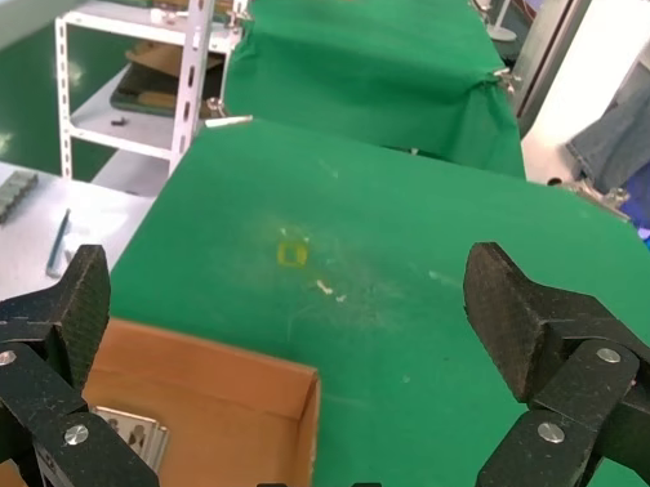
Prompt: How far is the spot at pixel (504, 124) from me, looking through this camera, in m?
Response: 1.31 m

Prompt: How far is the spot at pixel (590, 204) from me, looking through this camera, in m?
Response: 0.85 m

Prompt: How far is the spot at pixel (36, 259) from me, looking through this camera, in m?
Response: 0.66 m

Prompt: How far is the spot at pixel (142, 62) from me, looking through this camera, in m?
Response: 1.89 m

